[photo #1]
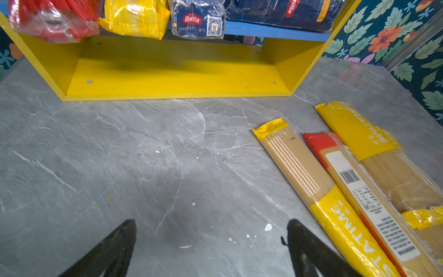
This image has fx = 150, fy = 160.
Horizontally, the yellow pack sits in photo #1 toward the left.
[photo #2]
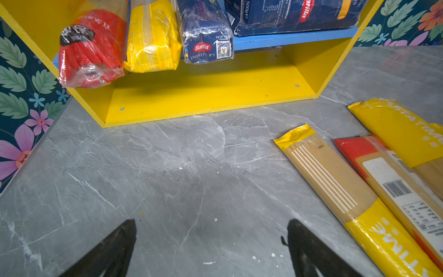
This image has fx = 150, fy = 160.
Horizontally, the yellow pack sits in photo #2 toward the right.
